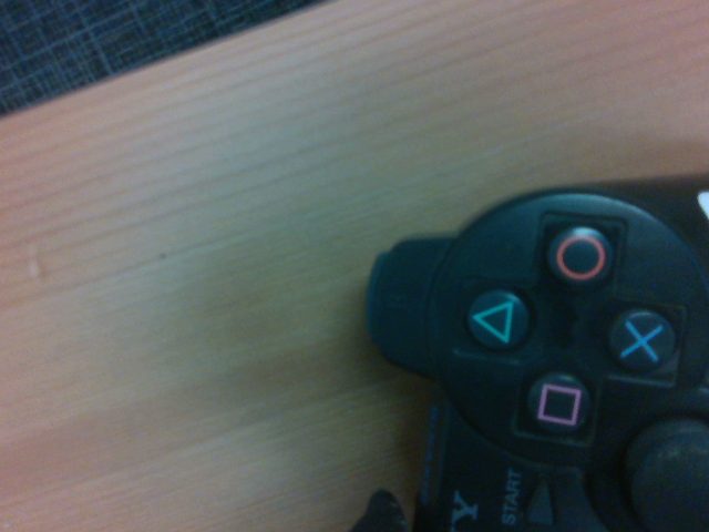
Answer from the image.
Measured from the camera, the farther of the spot at (407, 358) and the spot at (74, 437) is the spot at (74, 437).
Between the spot at (505, 384) and the spot at (630, 118), the one closer to the camera is the spot at (505, 384).
The range from the camera to the spot at (216, 323) is 14.1 cm.
